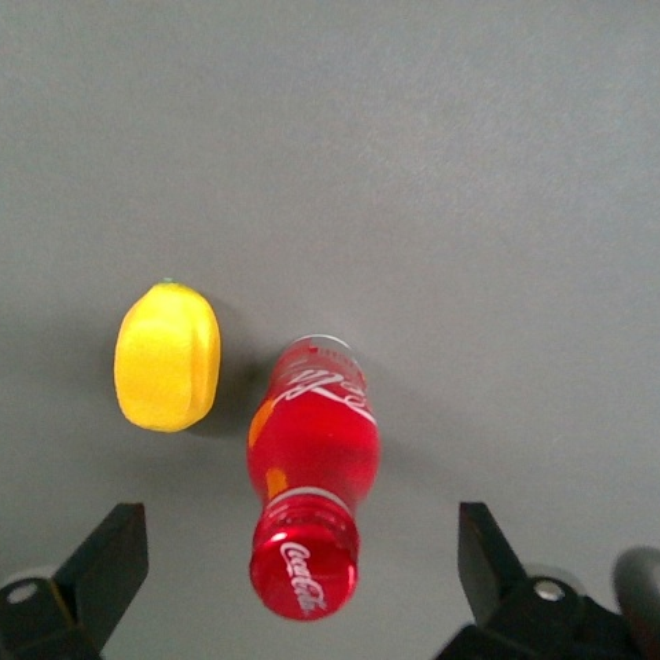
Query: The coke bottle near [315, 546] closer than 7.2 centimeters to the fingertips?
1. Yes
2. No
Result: 1. Yes
